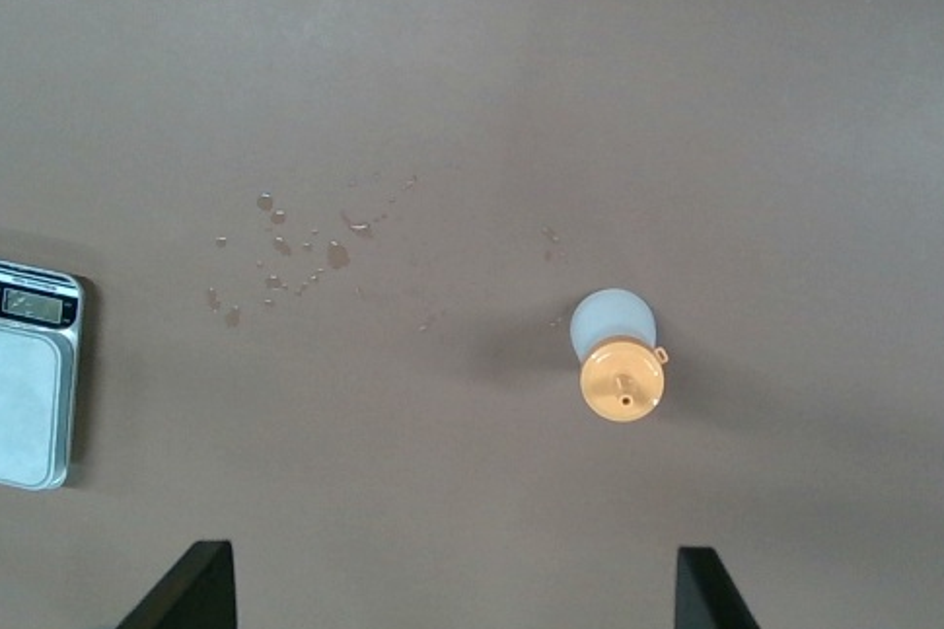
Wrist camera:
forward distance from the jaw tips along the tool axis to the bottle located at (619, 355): 30.9 cm.
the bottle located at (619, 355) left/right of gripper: Right.
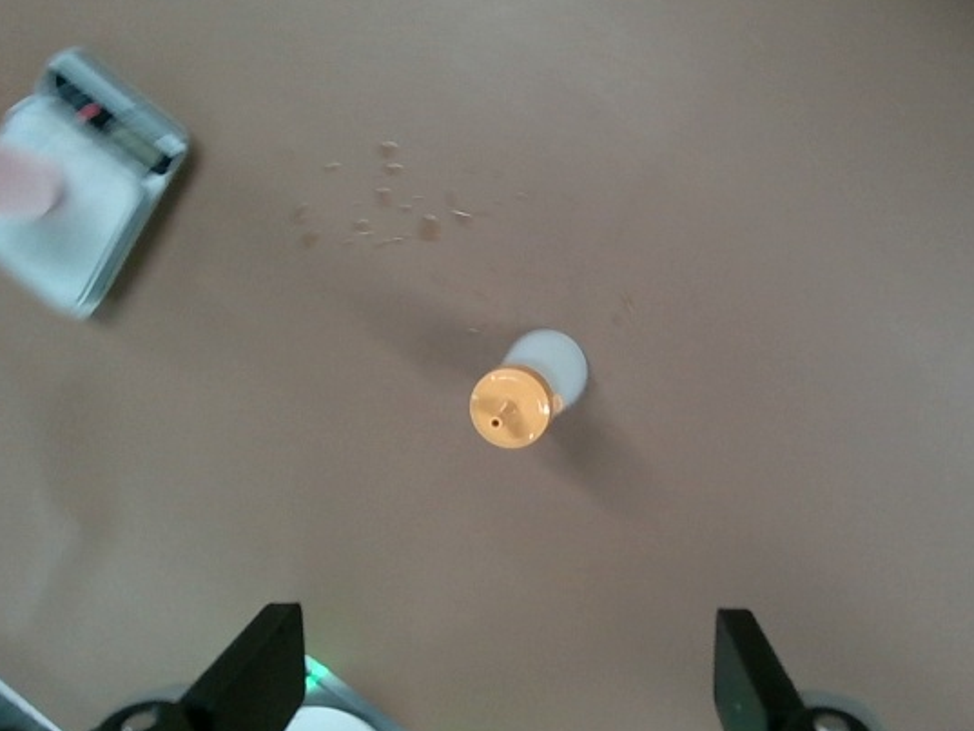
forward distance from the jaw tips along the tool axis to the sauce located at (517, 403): 28.0 cm.
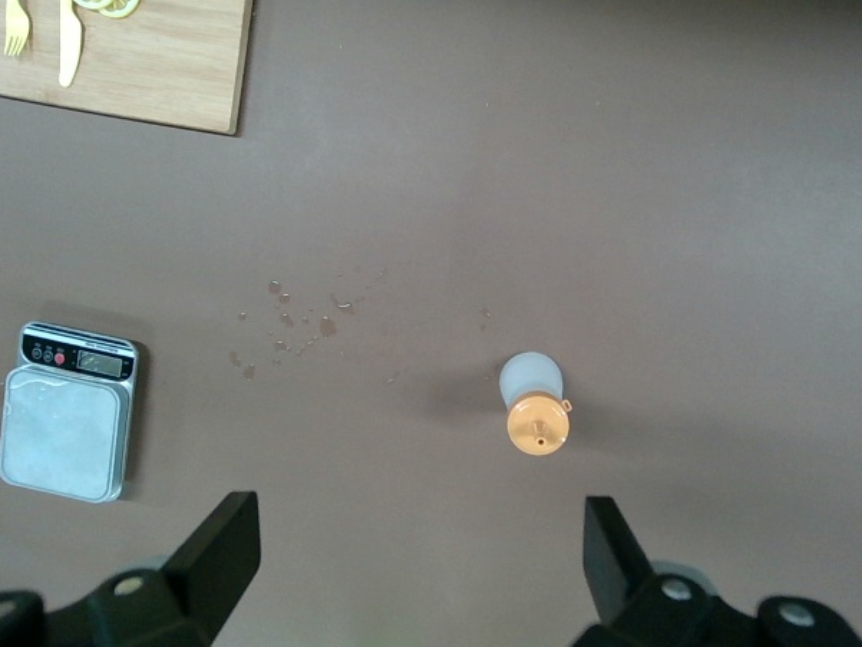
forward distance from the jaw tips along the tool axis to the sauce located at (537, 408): 30.3 cm.
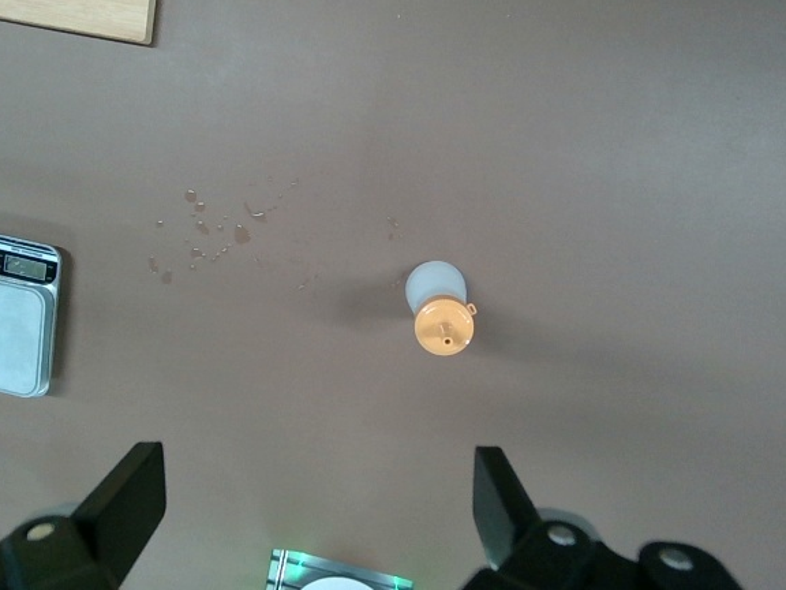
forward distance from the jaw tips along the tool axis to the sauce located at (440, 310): 30.5 cm.
